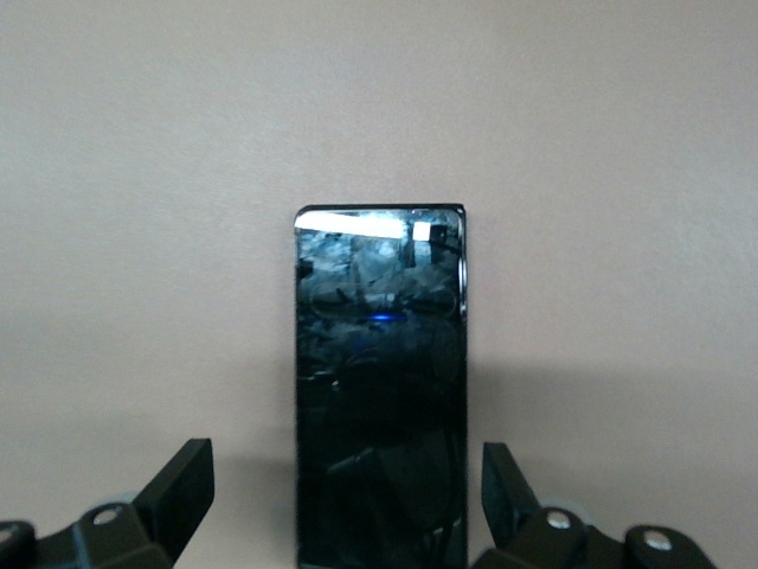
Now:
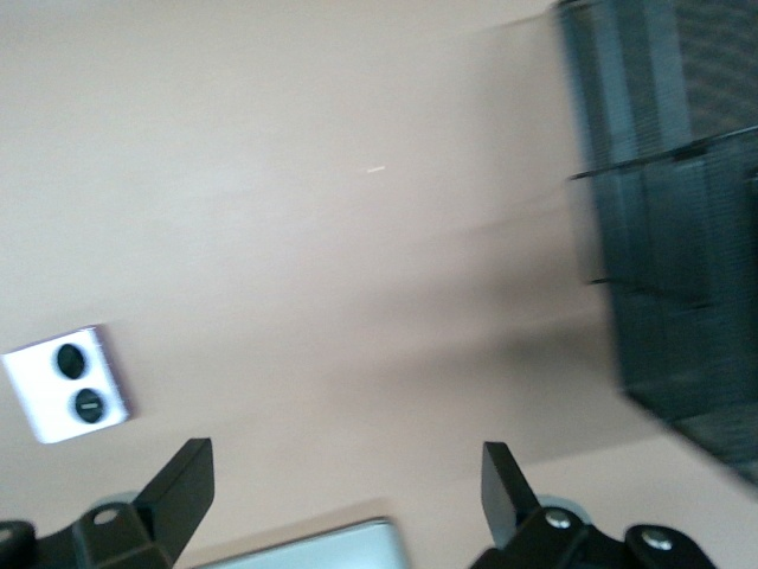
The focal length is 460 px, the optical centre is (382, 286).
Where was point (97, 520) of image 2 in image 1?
on the gripper
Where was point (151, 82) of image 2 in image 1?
out of view
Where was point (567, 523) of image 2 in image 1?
on the gripper
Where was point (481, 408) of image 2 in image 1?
out of view
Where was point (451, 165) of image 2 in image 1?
out of view
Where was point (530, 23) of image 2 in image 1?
out of view
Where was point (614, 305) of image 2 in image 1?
out of view
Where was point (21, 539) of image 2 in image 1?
on the gripper
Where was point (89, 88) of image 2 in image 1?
out of view
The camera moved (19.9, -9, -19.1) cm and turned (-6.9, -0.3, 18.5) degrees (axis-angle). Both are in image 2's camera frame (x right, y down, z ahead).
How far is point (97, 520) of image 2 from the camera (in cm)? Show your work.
Same point in image 1: it moves with the camera, so can't triangulate
Depth by eye: about 10.3 cm
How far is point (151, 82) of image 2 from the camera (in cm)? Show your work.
Same point in image 1: out of view, so can't triangulate
Depth by eye: about 36.6 cm
